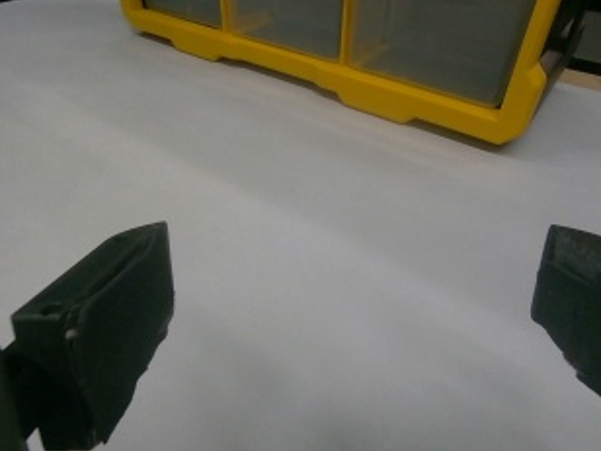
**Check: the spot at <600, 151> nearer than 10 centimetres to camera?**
no

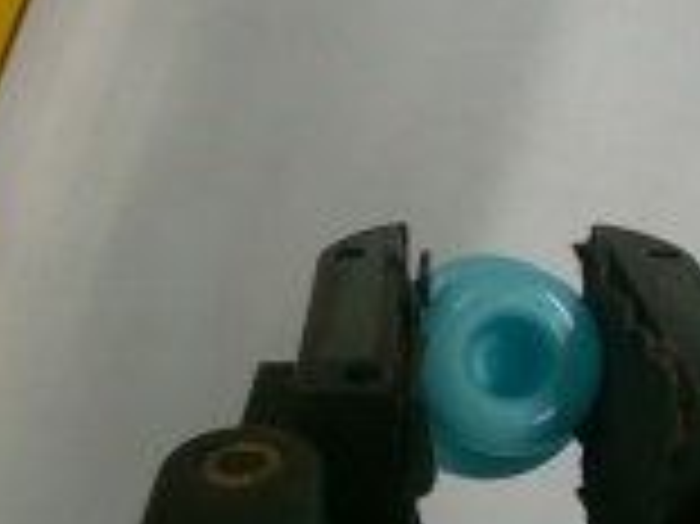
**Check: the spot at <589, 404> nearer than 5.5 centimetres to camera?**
no

